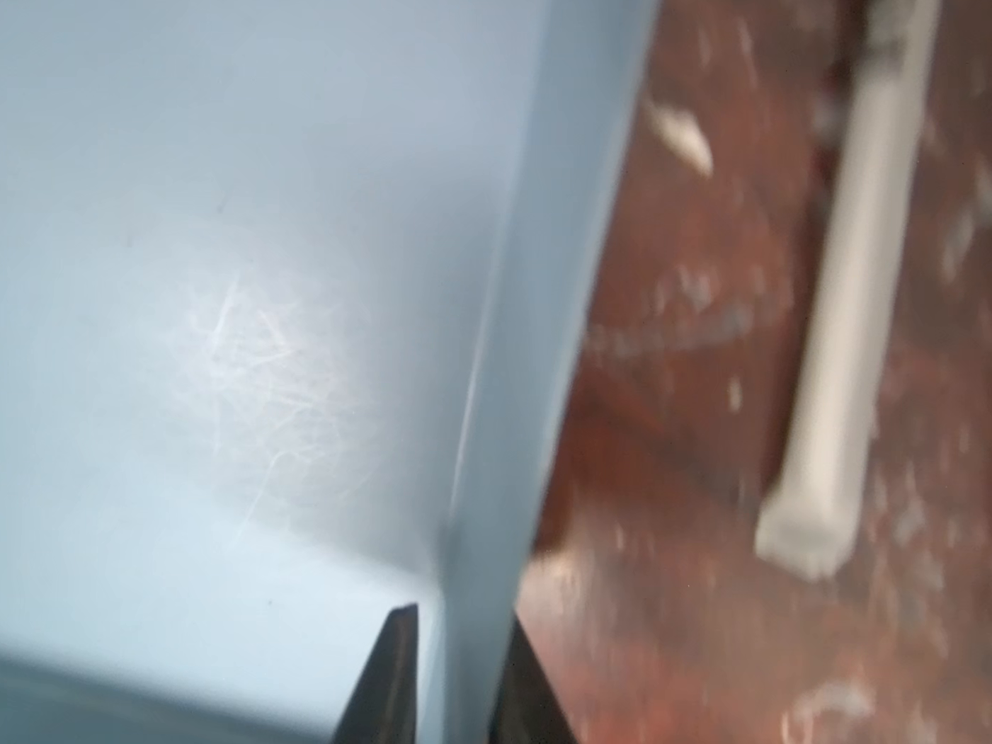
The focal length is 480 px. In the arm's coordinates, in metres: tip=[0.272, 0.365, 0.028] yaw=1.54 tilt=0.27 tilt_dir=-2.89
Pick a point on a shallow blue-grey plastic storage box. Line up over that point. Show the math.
Shallow blue-grey plastic storage box: pixel (198, 199)
Going straight down, the gripper lands at: (458, 588)
Error right in the picture ≈ -0.049 m
Error up in the picture ≈ 0.079 m
Picture right, in the arm's axes = (cos(yaw), sin(yaw)) = (cos(1.54), sin(1.54)) = (0.031, 1.000)
Picture up, in the arm's axes = (-sin(yaw), cos(yaw)) = (-1.000, 0.031)
Move = error right · picture right + error up · picture up = -0.049 · (0.031, 1.000) + 0.079 · (-1.000, 0.031) = (-0.081, -0.047) m
Target = tip + move = (0.272, 0.365) + (-0.081, -0.047) = (0.191, 0.318) m
Distance to move = √((-0.081)² + (-0.047)²) = 0.094 m
Lined up before moving (within 0.02 m)? 0.094 ≥ 0.02, so no
